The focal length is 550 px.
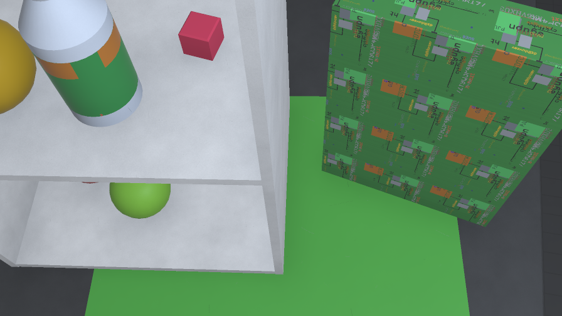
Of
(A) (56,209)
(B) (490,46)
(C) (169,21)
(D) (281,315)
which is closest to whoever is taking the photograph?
(B) (490,46)

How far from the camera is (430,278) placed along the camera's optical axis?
0.611 metres

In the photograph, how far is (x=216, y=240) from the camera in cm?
63.2

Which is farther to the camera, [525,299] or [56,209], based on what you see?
[56,209]

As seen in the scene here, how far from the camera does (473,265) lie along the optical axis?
618mm

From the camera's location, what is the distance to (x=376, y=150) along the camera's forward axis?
1.939ft

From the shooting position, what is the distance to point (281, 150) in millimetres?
525

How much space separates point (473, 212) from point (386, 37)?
274mm

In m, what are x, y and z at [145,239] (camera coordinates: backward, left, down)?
(-0.636, 0.156, 0.094)

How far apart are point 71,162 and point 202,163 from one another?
0.102 m

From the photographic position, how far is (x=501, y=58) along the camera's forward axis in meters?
0.411

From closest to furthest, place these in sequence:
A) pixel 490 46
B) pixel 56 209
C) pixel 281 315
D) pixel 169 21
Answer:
pixel 490 46 < pixel 169 21 < pixel 281 315 < pixel 56 209

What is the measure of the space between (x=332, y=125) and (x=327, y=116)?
0.052 ft

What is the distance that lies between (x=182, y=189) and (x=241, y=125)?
0.252 meters

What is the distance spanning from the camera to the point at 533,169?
0.673m

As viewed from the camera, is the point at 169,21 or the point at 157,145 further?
the point at 169,21

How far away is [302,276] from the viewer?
2.025 feet

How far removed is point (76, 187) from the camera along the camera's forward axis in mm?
671

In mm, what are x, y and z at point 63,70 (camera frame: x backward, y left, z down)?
(-378, 149, -60)

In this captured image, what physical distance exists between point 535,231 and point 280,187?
12.71 inches

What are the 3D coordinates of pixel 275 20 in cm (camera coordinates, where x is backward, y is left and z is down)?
(-40.6, 0.4, -10.1)

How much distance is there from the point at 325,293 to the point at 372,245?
78 mm

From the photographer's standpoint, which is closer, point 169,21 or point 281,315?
point 169,21
